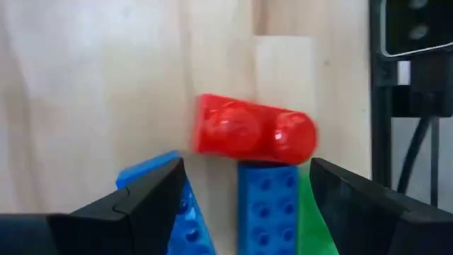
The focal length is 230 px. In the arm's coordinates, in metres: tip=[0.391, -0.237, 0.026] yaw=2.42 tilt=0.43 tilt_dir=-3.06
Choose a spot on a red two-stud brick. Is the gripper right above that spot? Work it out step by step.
Red two-stud brick: at (253, 134)
Going straight down, the gripper lands at: (229, 158)
Error right in the image ≈ 0.003 m
Error up in the image ≈ 0.016 m
Image right, in the arm's axes = (cos(yaw), sin(yaw)) = (cos(2.42), sin(2.42)) = (-0.751, 0.661)
Image up, in the arm's axes = (-sin(yaw), cos(yaw)) = (-0.661, -0.751)
Move = error right · image right + error up · image up = 0.003 · (-0.751, 0.661) + 0.016 · (-0.661, -0.751) = (-0.013, -0.010) m
Target = tip + move = (0.391, -0.237) + (-0.013, -0.010) = (0.378, -0.247) m
Length of the move = √((-0.013)² + (-0.010)²) = 0.016 m
Lined up (within 0.02 m)? 0.016 < 0.02, so yes
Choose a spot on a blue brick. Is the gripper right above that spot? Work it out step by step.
Blue brick: at (267, 205)
Going straight down, the gripper lands at: (229, 158)
Error right in the image ≈ 0.015 m
Error up in the image ≈ -0.024 m
Image right, in the arm's axes = (cos(yaw), sin(yaw)) = (cos(2.42), sin(2.42)) = (-0.751, 0.661)
Image up, in the arm's axes = (-sin(yaw), cos(yaw)) = (-0.661, -0.751)
Move = error right · image right + error up · image up = 0.015 · (-0.751, 0.661) + (-0.024) · (-0.661, -0.751) = (0.005, 0.028) m
Target = tip + move = (0.391, -0.237) + (0.005, 0.028) = (0.396, -0.209) m
Length of the move = √(0.005² + 0.028²) = 0.028 m
Lined up (within 0.02 m)? 0.028 ≥ 0.02, so no
